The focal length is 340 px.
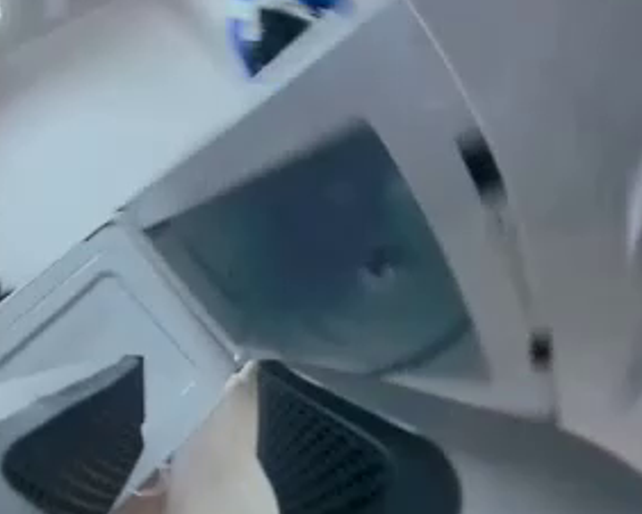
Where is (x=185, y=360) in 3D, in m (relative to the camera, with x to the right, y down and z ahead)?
(-0.115, 0.096, 0.291)

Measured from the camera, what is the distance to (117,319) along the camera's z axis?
0.819 ft

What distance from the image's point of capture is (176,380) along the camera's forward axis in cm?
28.4

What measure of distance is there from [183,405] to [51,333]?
134mm

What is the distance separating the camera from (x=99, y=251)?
0.241m

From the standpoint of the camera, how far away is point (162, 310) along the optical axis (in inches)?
10.97

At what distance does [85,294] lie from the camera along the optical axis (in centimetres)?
23.2

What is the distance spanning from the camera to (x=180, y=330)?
290 mm

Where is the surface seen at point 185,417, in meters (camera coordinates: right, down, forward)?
(-0.112, 0.149, 0.288)

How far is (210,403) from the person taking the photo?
1.005ft

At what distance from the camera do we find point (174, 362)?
28.4cm

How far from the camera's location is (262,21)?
949mm

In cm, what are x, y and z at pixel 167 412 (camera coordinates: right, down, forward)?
(-12.5, 14.3, 27.6)
